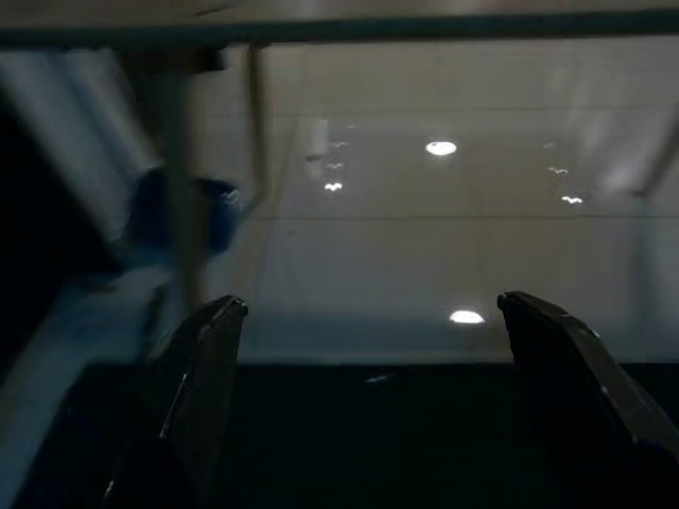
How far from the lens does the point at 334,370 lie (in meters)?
0.892

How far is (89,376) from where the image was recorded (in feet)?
3.026

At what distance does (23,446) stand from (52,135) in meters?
0.631

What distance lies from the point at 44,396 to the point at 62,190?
0.439 meters

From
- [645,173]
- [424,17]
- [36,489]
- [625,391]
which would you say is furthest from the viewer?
[645,173]

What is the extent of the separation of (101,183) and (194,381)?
44.50 inches

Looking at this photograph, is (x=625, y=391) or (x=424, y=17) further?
(x=424, y=17)

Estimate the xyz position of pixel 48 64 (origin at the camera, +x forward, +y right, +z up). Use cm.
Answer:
(90.2, -61.9, 39.2)

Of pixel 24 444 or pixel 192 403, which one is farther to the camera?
pixel 24 444

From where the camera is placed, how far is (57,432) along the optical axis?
857mm

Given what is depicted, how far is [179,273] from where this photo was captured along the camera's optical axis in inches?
27.55

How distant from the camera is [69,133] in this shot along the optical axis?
0.944 meters

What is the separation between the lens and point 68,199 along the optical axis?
37.65 inches

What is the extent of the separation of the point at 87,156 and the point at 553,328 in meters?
1.131

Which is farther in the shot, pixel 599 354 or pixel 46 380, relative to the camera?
pixel 46 380

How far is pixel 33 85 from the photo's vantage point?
0.871m

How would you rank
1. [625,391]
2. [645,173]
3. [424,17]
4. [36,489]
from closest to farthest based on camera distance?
[625,391]
[424,17]
[36,489]
[645,173]

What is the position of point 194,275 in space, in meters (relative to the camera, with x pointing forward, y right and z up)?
(0.712, -0.246, -0.038)

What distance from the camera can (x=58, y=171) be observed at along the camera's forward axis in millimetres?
917

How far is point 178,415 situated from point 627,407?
72mm

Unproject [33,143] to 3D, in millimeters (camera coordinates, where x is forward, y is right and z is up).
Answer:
(866, -625, 217)

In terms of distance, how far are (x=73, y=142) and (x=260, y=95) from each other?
16.76 inches

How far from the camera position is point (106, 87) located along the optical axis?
1.051m
